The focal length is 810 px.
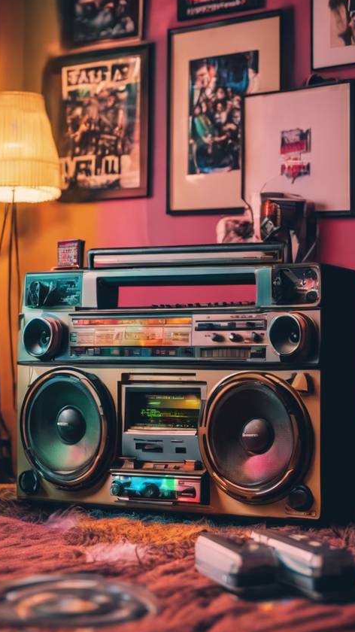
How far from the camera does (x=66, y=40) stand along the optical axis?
2623 millimetres

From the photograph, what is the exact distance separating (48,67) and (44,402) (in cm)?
125

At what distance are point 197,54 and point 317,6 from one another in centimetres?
38

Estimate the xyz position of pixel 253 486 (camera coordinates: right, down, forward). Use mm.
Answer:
(158, 357, 1701)

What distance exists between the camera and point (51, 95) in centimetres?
265

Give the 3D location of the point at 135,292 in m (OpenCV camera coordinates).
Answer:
(-0.13, -0.07, 2.48)

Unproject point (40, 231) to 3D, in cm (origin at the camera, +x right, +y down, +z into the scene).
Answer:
(-44, -27, 263)

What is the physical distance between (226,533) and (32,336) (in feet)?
2.23

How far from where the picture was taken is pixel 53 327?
6.31ft

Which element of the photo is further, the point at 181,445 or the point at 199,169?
the point at 199,169

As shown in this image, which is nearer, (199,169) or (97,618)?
(97,618)

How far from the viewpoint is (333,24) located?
87.3 inches

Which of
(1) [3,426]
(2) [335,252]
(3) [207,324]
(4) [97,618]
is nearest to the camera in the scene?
(4) [97,618]

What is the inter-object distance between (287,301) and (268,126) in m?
0.74

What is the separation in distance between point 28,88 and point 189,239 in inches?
30.8

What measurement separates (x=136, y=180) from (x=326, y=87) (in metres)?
0.64

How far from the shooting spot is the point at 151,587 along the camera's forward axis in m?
1.30

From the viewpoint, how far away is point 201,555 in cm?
140

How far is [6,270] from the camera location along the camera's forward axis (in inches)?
104

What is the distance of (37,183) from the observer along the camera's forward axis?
2.33 meters

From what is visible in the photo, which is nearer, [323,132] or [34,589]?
[34,589]

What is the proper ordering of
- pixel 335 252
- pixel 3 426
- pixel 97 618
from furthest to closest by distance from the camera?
pixel 3 426 > pixel 335 252 > pixel 97 618

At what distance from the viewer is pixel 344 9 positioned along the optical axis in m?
2.21
